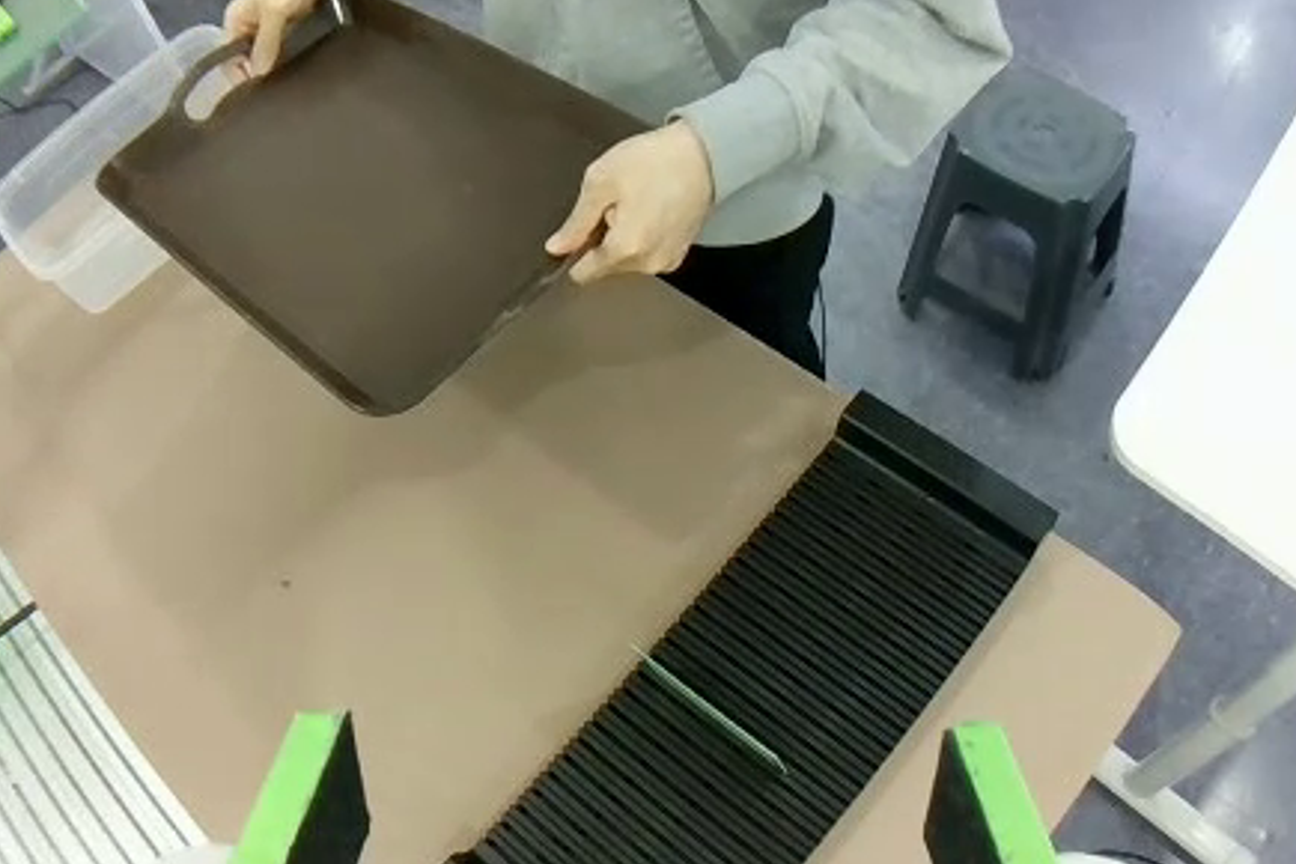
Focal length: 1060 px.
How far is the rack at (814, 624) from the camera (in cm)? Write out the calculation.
True span ≈ 17.7 cm
Edge pixels: (662, 636), (852, 804)
Apparent span = √((852 − 662)² + (804 − 636)²) = 254 px
Depth = focal length × true span ÷ apparent span = 1060 × 17.7 ÷ 254 = 73.9 cm
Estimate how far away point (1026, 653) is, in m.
0.708
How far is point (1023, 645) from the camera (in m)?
0.710
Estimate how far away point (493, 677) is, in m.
0.767
